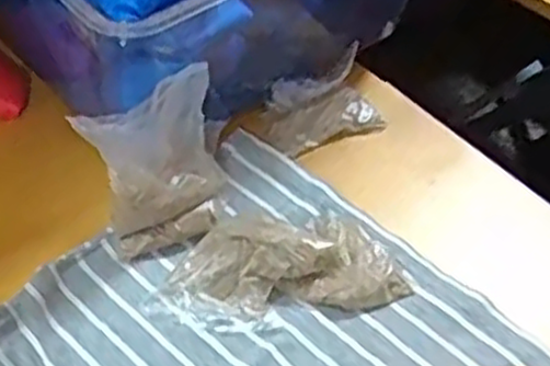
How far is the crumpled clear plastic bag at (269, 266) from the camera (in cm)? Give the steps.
Edge pixels: (158, 290), (413, 290)
Actual size ≈ 15.3 cm
Size in pixels = 413 - 158 = 255 px
Focal length ≈ 800 px
Depth = focal length * actual size / size in pixels = 800 * 15.3 / 255 = 48.0 cm
